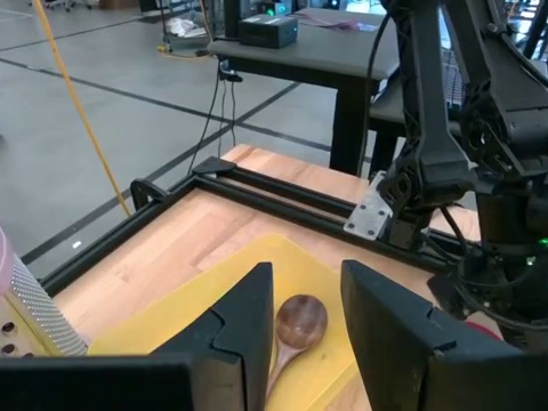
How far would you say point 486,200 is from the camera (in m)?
0.348

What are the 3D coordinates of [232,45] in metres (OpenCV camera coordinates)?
(-0.110, -0.421, 0.970)

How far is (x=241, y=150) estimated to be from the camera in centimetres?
78.2

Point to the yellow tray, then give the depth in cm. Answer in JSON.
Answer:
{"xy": [186, 299], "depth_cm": 41.5}

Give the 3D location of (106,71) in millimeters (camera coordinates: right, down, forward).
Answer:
(-1632, -1308, 3574)

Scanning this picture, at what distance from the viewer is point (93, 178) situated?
214.8 centimetres

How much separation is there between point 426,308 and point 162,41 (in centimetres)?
503.8

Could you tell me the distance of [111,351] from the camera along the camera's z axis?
0.354 metres

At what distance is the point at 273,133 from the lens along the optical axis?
260.9 cm

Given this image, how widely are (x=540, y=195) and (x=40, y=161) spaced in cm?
261.2

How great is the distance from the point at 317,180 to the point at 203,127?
2.158 m

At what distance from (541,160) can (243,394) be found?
36.1 centimetres

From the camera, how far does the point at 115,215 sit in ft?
6.160

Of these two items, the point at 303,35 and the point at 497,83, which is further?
the point at 303,35

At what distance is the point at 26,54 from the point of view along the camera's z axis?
3963 mm

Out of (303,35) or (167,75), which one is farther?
(167,75)

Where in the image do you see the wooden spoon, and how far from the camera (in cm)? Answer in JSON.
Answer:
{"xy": [299, 322], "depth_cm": 41.8}

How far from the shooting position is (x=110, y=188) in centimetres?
206.7

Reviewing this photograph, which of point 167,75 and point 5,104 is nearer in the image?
point 5,104
